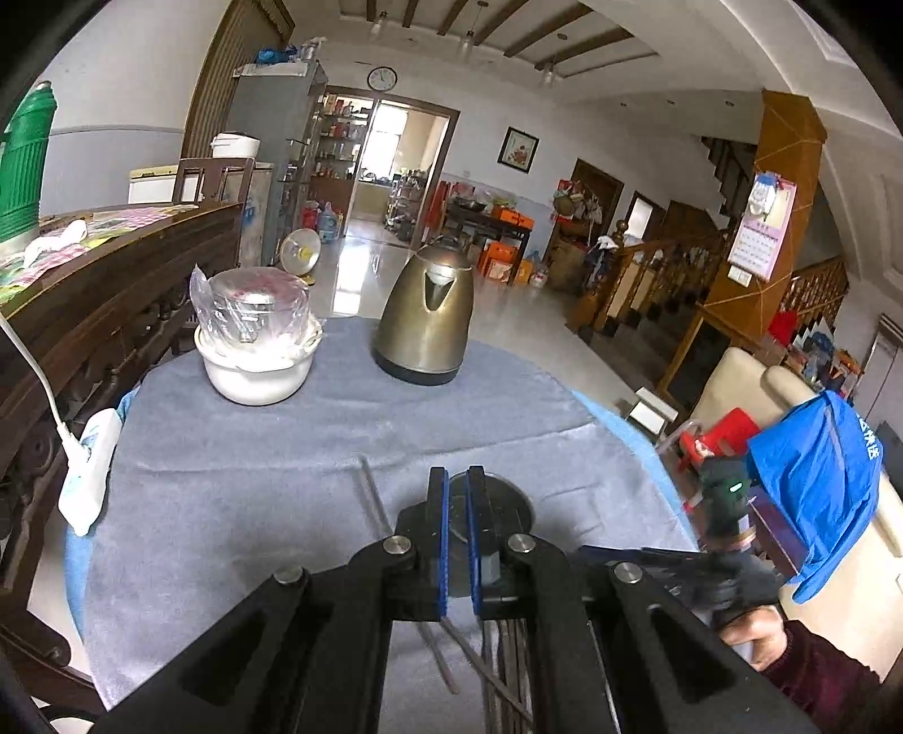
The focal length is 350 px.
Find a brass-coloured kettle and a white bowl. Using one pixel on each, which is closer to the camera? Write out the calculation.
Brass-coloured kettle: at (421, 335), depth ~ 61.5 cm
White bowl: at (249, 388), depth ~ 45.6 cm
Compare the depths: 45.6 < 61.5
Closer to the camera: white bowl
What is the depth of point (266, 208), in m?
2.167
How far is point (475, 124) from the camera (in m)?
3.702
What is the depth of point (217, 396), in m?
0.451
